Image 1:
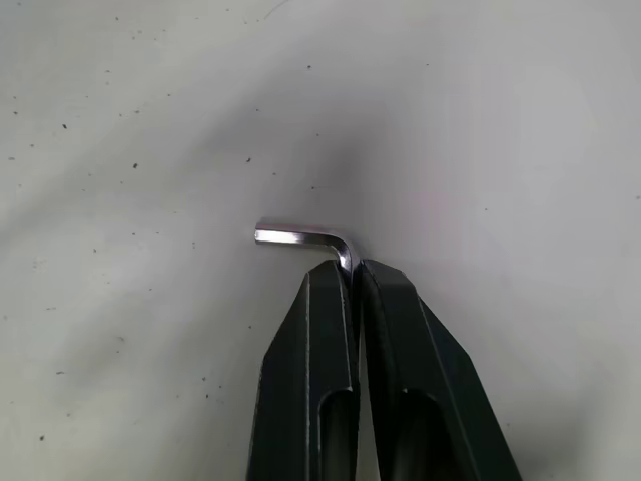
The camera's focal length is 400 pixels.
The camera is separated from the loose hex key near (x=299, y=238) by 11 centimetres.
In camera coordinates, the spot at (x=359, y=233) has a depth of 11 centimetres.
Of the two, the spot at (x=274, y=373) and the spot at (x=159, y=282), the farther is the spot at (x=159, y=282).
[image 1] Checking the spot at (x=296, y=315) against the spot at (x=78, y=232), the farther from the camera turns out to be the spot at (x=78, y=232).
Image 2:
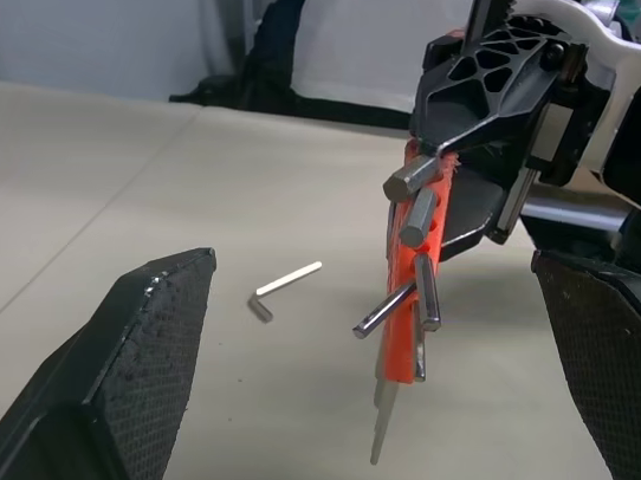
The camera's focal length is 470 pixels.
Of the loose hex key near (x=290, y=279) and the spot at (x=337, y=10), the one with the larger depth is the spot at (x=337, y=10).
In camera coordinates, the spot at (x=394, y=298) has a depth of 10 centimetres.
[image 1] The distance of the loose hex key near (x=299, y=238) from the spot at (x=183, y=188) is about 3 centimetres.
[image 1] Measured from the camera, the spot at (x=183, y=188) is 11 centimetres away.
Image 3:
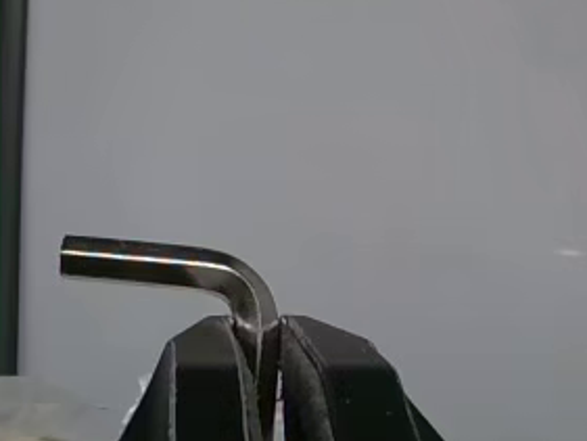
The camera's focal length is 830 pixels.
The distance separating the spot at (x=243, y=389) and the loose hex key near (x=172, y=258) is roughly 3 centimetres.
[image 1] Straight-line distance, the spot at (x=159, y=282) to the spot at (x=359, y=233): 5 centimetres.
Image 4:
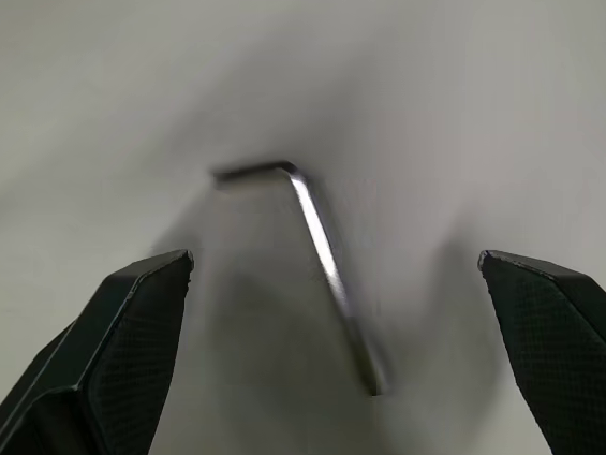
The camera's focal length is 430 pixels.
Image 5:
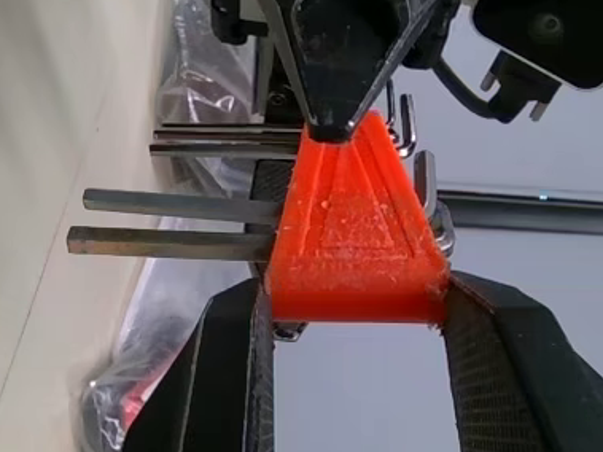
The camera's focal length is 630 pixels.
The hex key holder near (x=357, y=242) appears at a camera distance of 10 centimetres.
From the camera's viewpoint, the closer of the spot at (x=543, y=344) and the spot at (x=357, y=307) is the spot at (x=543, y=344).
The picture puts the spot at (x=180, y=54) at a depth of 51 centimetres.
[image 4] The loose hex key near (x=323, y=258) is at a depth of 11 centimetres.
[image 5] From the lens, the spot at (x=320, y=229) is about 11 centimetres away.
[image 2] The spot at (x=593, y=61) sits 15 centimetres from the camera.
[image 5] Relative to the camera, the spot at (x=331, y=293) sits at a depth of 10 centimetres.
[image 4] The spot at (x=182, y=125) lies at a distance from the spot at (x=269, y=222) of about 4 centimetres.
